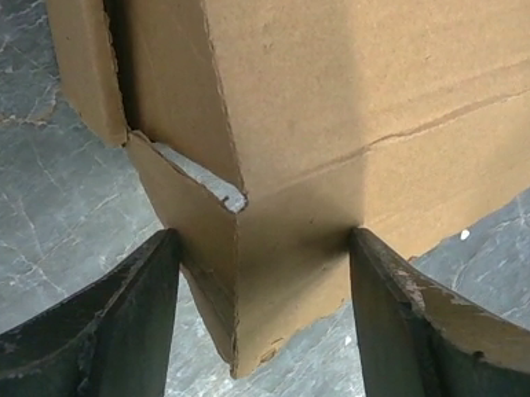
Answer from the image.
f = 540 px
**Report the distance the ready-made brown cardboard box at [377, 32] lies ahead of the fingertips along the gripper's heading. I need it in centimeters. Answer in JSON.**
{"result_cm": 2.4}

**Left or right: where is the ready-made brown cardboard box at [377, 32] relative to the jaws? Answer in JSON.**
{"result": "right"}

